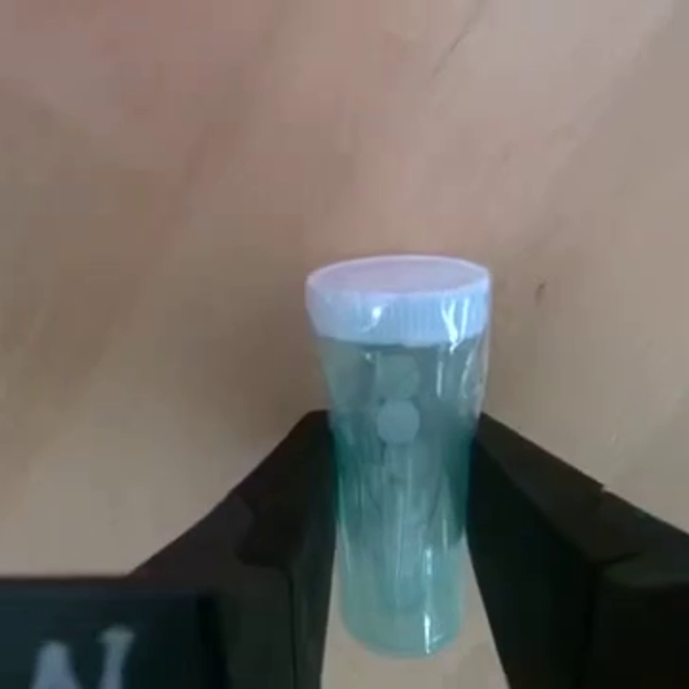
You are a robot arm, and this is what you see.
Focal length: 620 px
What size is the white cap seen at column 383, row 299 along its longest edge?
2.8 cm.
